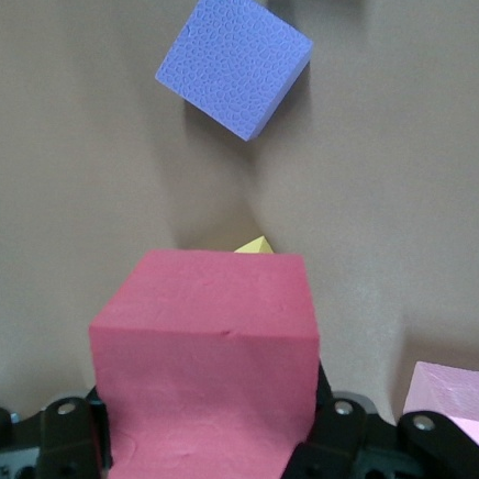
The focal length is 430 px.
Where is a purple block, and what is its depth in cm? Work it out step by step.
Position in the image: (234, 60)
Edges: (185, 26), (283, 93)
Size in pixels = √((283 - 185)² + (93 - 26)²) = 119 px
Actual size ≈ 6.1 cm
Distance from the camera = focal length · actual size / size in pixels = 430 · 6.1 / 119 = 22.0 cm
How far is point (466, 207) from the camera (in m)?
0.280
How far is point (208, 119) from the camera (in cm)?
28.7
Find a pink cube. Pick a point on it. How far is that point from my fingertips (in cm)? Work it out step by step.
Where the fingertips would meet: at (219, 383), depth ≈ 16.4 cm
Pink cube: at (204, 343), depth ≈ 10.9 cm
Forward = object depth - fingertip depth = 10.9 - 16.4 = -5.5 cm
Right of the fingertips ≈ 0.0 cm
Down from the fingertips ≈ -3.1 cm
Distance = √(forward² + right² + down²) = √((-5.5)² + 0.0² + (-3.1)²) = 6.3 cm
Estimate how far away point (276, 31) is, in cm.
21.3
